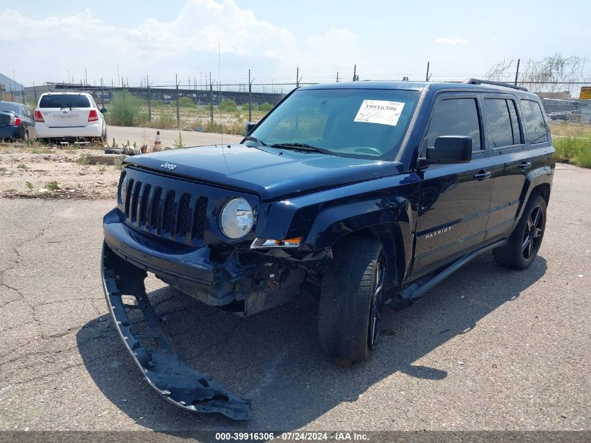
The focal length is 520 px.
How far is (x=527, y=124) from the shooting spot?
539 centimetres

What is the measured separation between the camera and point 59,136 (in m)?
13.5

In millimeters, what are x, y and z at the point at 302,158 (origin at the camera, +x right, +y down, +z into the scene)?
(48, -428, 3568)

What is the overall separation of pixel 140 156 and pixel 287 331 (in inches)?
66.3

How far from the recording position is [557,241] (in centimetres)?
693

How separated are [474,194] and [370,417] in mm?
2212

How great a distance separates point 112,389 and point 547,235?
6205 mm

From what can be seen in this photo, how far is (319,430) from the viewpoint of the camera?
2.82 m

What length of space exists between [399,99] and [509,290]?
231 cm

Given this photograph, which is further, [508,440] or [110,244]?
[110,244]

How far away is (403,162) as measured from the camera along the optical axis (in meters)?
3.68

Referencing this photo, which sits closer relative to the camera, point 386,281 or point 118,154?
point 386,281

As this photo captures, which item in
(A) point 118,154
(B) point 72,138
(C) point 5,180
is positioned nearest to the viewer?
(C) point 5,180

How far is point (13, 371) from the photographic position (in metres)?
3.23

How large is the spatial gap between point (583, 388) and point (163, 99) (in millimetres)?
30398

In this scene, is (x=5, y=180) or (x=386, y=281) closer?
(x=386, y=281)

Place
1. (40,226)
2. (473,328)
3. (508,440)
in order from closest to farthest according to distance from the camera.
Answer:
(508,440), (473,328), (40,226)

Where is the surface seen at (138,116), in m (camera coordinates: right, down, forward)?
(-8.35, -5.56, 27.81)

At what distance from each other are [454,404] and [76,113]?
12716mm

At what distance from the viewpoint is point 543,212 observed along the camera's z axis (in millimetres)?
5914

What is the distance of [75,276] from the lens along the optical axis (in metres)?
4.85

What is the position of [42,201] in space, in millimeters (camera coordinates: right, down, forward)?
(-3751, -301, 7770)

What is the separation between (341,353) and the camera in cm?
331
